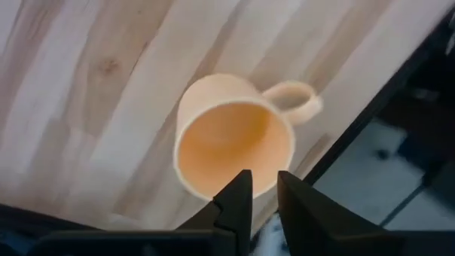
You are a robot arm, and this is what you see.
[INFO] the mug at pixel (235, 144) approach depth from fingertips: 14.0 centimeters
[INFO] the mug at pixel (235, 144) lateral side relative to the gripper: left
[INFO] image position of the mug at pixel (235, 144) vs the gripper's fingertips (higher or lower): higher
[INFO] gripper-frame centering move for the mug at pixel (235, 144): 1.9 centimeters left and 3.8 centimeters down
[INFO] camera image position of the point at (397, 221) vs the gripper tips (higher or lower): lower
